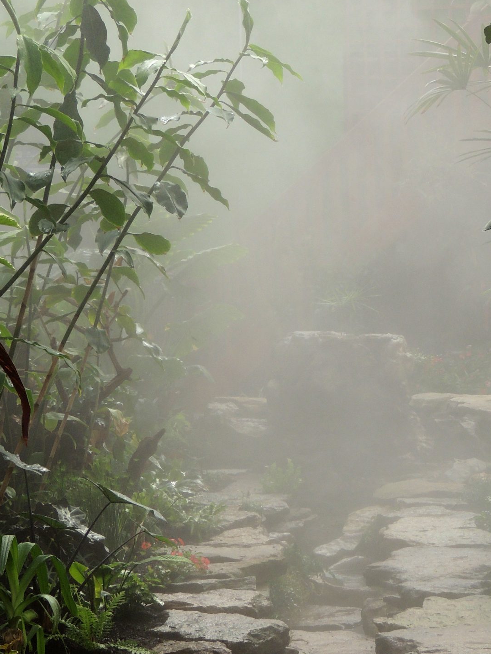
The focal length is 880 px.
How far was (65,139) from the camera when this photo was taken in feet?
8.36

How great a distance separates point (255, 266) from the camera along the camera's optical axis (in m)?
8.77

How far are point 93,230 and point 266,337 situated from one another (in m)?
1.95

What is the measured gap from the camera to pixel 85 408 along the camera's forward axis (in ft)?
15.2

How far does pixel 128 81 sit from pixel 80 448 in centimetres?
203

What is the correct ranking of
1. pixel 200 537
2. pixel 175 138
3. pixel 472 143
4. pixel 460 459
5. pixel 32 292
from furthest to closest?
1. pixel 472 143
2. pixel 460 459
3. pixel 200 537
4. pixel 32 292
5. pixel 175 138

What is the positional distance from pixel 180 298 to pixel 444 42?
331 cm

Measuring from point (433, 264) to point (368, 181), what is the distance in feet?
3.44

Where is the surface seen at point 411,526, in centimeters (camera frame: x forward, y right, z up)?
(559, 107, -130)

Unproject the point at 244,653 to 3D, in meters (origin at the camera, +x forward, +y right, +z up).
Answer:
(3.43, -0.01, -1.29)

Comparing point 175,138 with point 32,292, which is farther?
point 32,292

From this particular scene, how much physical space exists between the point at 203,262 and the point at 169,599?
11.8ft

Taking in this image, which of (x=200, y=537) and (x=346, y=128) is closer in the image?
(x=200, y=537)

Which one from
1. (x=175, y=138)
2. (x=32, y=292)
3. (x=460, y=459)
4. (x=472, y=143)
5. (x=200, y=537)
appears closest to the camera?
(x=175, y=138)

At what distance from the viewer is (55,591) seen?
9.76 feet

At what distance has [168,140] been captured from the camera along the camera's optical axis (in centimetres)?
313

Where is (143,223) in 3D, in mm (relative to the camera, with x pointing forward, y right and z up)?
(7091, -804, 820)

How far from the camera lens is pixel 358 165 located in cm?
862

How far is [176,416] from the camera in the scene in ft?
22.6

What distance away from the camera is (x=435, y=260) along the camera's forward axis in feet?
28.6

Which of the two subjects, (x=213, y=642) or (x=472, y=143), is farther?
(x=472, y=143)

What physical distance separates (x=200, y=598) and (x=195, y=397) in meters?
3.97

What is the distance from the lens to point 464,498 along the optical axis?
6239 mm
